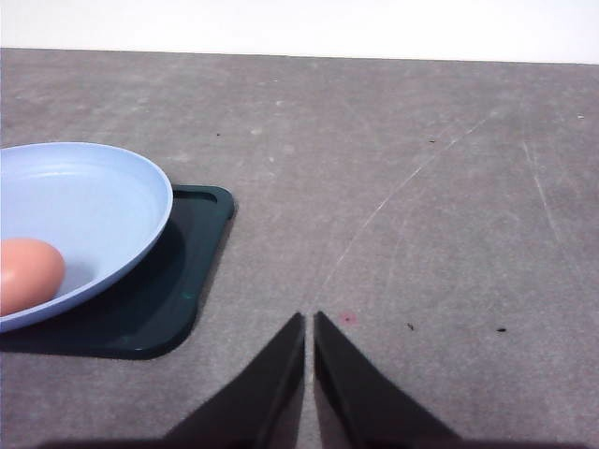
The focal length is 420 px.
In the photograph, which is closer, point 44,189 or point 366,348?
point 366,348

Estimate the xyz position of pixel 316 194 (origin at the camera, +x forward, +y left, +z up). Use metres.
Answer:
(0.367, -0.008, 0.026)

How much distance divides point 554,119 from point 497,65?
202mm

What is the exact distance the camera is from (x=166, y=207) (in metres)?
0.29

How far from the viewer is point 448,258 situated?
0.30m

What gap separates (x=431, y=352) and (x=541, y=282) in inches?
4.09

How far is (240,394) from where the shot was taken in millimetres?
78

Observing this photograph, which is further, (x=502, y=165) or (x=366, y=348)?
(x=502, y=165)

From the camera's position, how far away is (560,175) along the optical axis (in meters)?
0.40

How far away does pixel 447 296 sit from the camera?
274 mm

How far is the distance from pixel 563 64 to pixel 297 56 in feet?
1.40

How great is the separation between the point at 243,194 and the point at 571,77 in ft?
1.80

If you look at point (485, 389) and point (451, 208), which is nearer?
point (485, 389)

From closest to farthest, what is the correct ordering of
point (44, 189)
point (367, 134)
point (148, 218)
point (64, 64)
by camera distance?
1. point (148, 218)
2. point (44, 189)
3. point (367, 134)
4. point (64, 64)

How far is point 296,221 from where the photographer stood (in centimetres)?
33.6

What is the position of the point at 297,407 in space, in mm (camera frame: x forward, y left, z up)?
(95, 2, -41)

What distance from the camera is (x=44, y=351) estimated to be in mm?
234

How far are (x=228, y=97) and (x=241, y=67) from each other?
0.402ft

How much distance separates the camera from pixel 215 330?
250mm

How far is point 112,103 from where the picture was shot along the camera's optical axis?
51.9 cm

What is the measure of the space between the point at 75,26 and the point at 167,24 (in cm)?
14.9

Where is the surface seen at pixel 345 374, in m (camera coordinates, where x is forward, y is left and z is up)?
(0.086, -0.008, -0.031)

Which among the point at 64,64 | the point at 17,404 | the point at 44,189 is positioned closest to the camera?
the point at 17,404
